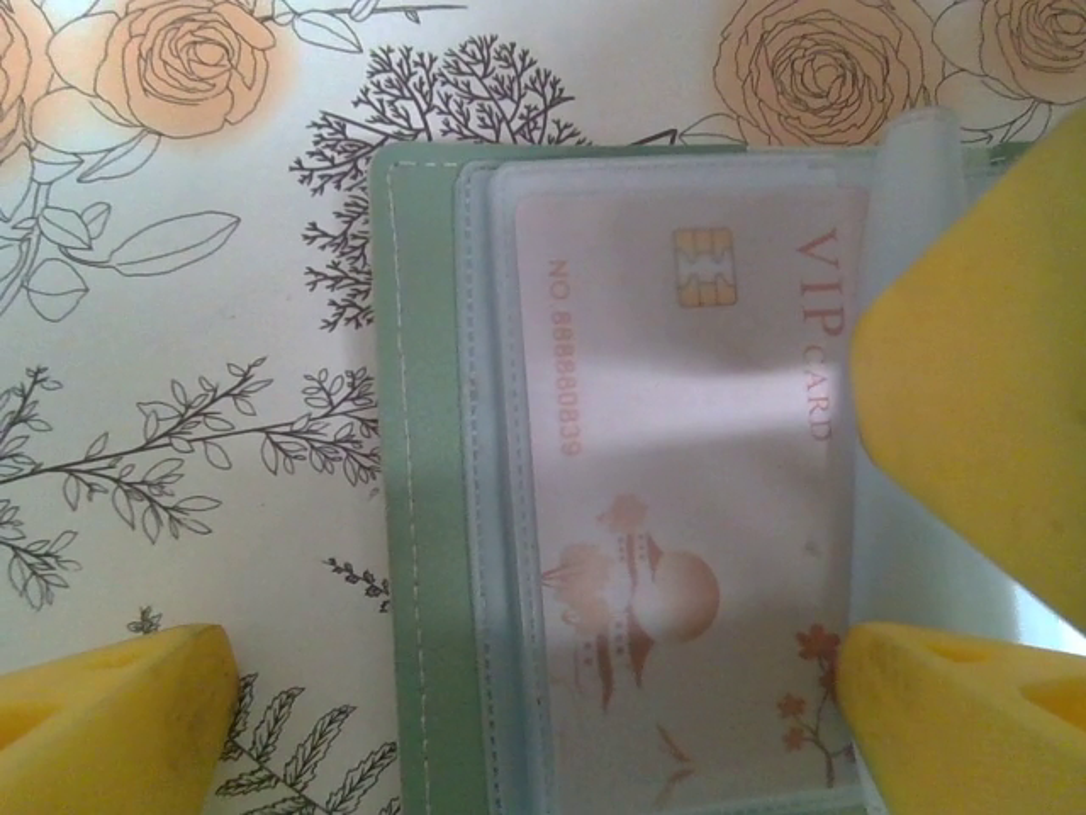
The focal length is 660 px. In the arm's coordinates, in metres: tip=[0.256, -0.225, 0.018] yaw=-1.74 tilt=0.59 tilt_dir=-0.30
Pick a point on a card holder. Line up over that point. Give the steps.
Card holder: pixel (425, 510)
Where the gripper would land: (561, 650)
Gap right in the picture: about -0.019 m
Gap up in the picture: about 0.020 m
Picture right, in the arm's axes = (cos(yaw), sin(yaw)) = (cos(-1.74), sin(-1.74)) = (-0.168, -0.986)
Picture up, in the arm's axes = (-sin(yaw), cos(yaw)) = (0.986, -0.168)
Move = gap right * picture right + gap up * picture up = -0.019 * (-0.168, -0.986) + 0.020 * (0.986, -0.168) = (0.023, 0.015) m
New position = tip + move = (0.256, -0.225) + (0.023, 0.015) = (0.279, -0.210) m
Distance to move = sqrt(0.023^2 + 0.015^2) = 0.027 m
Lined up before the move (within 0.02 m)? 0.027 >= 0.02, so no
